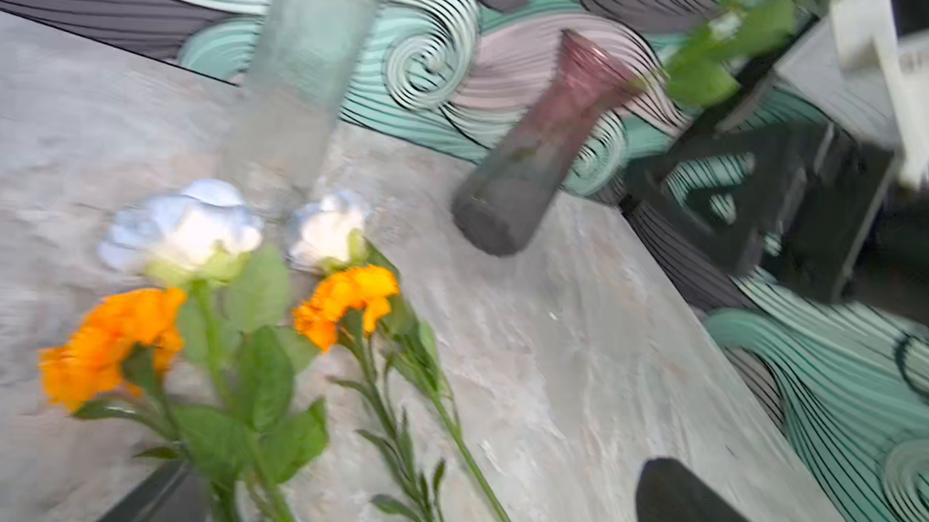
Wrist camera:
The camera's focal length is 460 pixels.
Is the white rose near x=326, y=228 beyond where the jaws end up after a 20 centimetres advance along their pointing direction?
yes

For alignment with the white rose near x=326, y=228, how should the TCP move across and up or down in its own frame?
Go 2.8 inches left and 3.0 inches down.

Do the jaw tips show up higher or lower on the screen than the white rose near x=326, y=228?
The jaw tips are lower in the photo.

